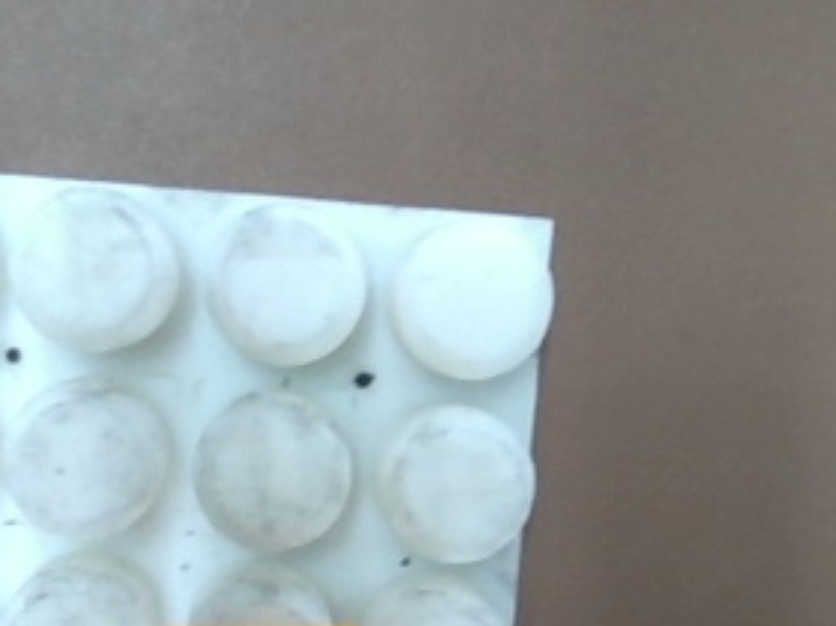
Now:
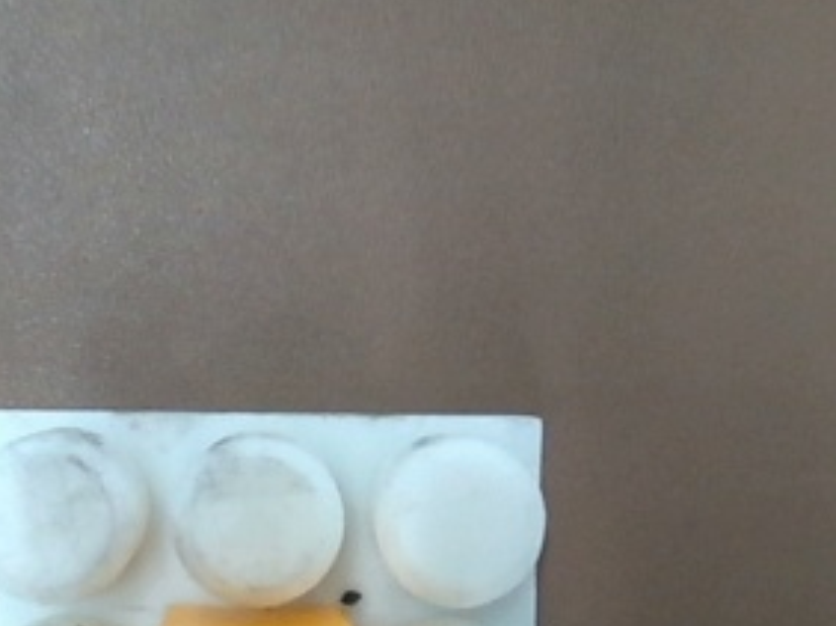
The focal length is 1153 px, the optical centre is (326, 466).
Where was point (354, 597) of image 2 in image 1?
[367, 379]
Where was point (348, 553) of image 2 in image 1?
[366, 326]
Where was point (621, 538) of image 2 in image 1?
[616, 341]
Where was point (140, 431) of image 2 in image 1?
[176, 205]
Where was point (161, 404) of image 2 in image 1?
[195, 184]
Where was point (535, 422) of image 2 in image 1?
[546, 222]
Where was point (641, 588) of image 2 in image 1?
[632, 390]
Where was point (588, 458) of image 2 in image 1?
[591, 263]
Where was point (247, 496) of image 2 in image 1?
[278, 256]
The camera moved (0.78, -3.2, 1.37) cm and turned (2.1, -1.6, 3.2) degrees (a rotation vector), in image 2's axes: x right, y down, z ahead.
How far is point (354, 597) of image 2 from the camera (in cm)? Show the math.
Same point in image 1: (367, 379)
Lens distortion: small
With the camera's turn undone = (367, 379) rotated by (-2.1, 1.6, -3.2) degrees = (395, 418)
Parallax in y = 418 - 597 = -179 px
Pixels from centre = 418 - 466 = -48 px
Depth = (focal length · move down - pixels from centre · move ahead) / parallax = (1153 · (-3.2) - (-48) · 1.37) / (-179) = (-3689.6 - (-65.76)) / (-179) = -3623.84 / (-179) = 20.2 cm
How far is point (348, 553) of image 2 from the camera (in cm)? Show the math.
Same point in image 1: (366, 326)
Lens distortion: small
With the camera's turn undone = (366, 326) rotated by (-2.1, 1.6, -3.2) degrees = (391, 366)
Parallax in y = 366 - 553 = -187 px
Pixels from centre = 366 - 466 = -100 px
Depth = (focal length · move down - pixels from centre · move ahead) / parallax = (1153 · (-3.2) - (-100) · 1.37) / (-187) = (-3689.6 - (-137)) / (-187) = -3552.6 / (-187) = 19.0 cm
